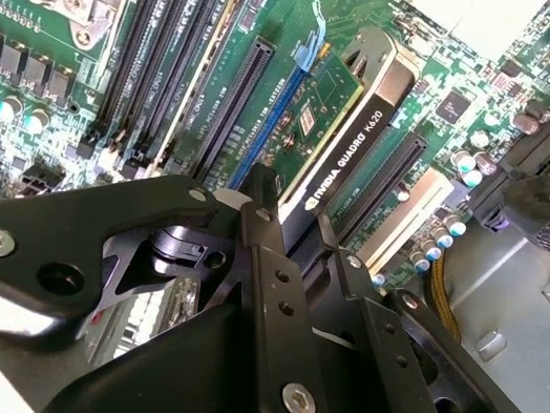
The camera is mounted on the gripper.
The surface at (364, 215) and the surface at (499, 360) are 8.7 centimetres apart.
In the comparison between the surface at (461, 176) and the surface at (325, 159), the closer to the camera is the surface at (325, 159).
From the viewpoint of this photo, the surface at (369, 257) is 21.5 centimetres away.
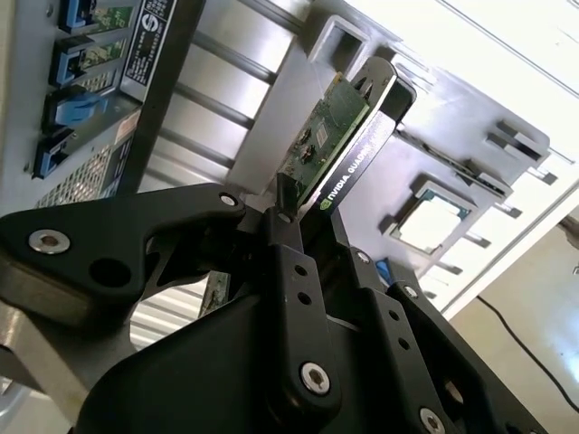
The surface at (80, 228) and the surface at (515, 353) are 223.2 centimetres apart.
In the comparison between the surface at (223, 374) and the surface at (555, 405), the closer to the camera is the surface at (223, 374).
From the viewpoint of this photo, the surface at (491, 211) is 32.5 centimetres away.
